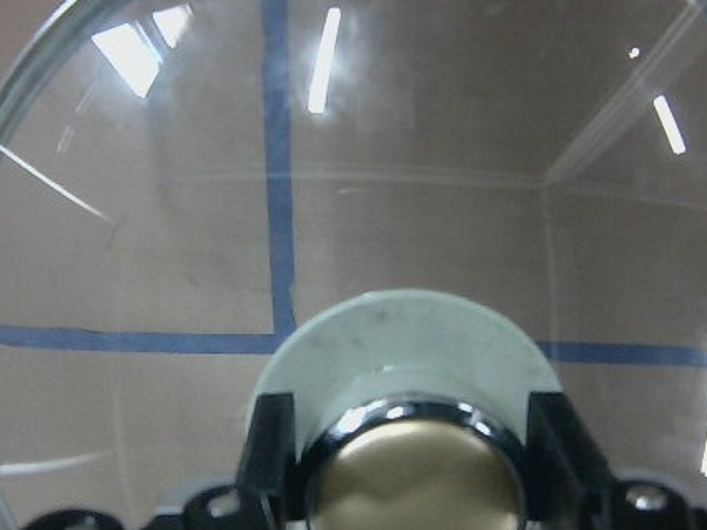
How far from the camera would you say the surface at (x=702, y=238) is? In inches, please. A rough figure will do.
12in or so.
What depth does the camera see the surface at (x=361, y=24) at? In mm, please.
Maybe 281mm.
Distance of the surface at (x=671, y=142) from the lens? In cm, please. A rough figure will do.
Roughly 29cm from the viewpoint.
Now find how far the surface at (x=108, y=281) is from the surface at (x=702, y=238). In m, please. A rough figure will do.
0.24m or so.
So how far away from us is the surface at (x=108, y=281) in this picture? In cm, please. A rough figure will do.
The camera is 32cm from the surface at (x=108, y=281).
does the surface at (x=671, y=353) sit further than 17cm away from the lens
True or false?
True
